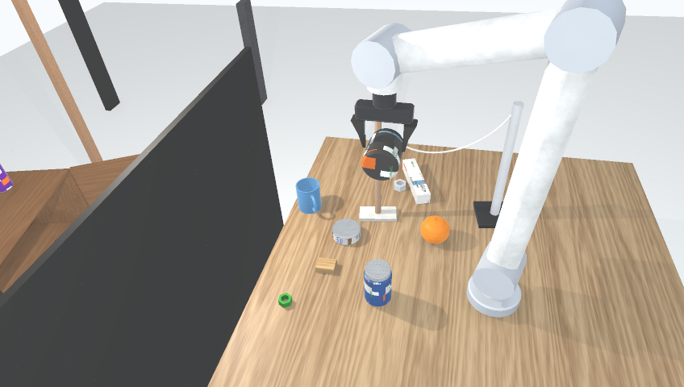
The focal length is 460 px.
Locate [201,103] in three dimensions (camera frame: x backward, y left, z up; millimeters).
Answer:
(-1359, 420, 268)

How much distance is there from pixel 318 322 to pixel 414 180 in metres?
0.591

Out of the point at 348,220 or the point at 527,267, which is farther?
the point at 348,220

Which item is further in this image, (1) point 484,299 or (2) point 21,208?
(2) point 21,208

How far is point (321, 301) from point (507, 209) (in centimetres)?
53.0

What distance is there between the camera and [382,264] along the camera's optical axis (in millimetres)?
1134

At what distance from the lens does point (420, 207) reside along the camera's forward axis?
1.456 m

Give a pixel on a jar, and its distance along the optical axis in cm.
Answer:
(383, 155), 103.0 cm

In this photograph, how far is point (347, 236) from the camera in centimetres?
132.4

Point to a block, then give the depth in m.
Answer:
[326, 265], 1.262 m

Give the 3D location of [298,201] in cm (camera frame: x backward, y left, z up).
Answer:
(-145.1, 13.7, -2.7)

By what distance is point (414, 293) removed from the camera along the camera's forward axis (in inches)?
47.28

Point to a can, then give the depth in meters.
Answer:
(346, 231), 1.340 meters

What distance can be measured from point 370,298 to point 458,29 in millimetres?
671

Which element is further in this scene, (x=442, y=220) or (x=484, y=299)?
(x=442, y=220)

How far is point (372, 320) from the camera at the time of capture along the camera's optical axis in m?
1.143

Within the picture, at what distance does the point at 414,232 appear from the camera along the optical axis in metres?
1.372

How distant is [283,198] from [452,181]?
1.456 meters

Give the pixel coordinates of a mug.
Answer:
[310,198]

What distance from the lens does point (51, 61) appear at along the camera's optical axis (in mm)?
2194

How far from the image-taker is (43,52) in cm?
214.6
